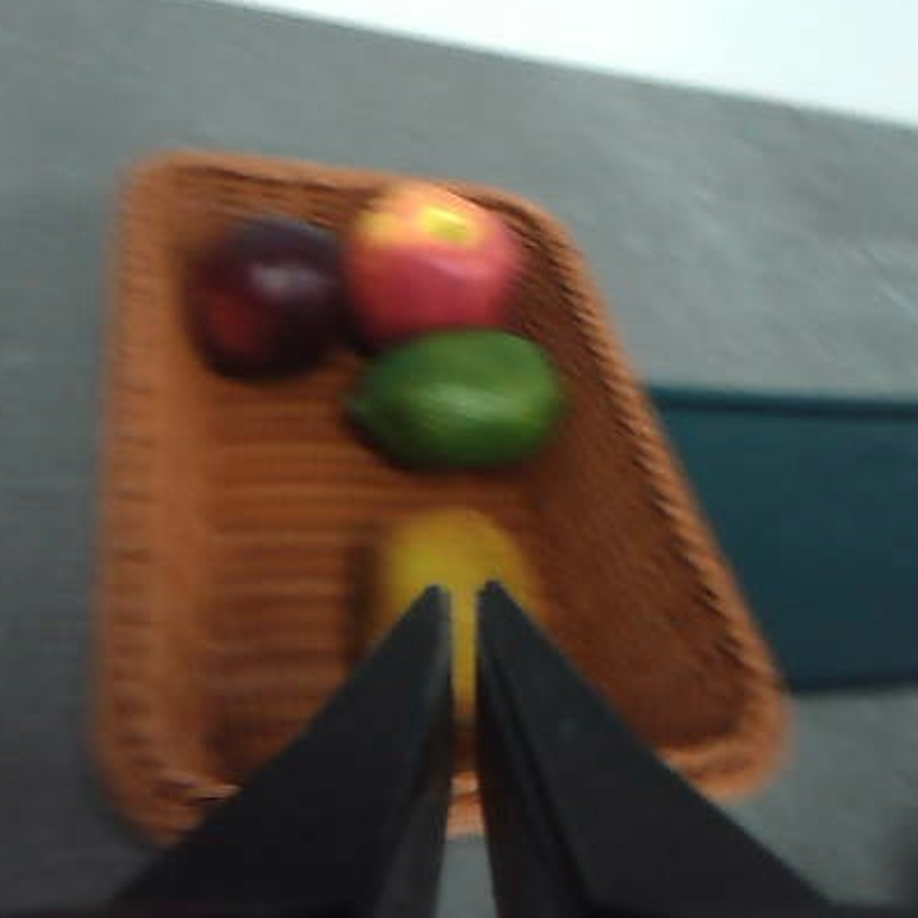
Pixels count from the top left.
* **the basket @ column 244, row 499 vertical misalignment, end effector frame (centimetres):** down by 10.8
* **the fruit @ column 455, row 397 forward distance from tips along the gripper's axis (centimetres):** 25.2
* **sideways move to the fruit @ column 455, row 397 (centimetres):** left by 0.5
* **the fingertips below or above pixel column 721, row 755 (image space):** above
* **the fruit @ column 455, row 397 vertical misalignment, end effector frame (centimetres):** down by 7.5
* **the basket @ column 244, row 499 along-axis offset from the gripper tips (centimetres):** 23.4
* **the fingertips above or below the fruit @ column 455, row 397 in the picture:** below
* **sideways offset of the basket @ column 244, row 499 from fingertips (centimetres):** left by 8.1
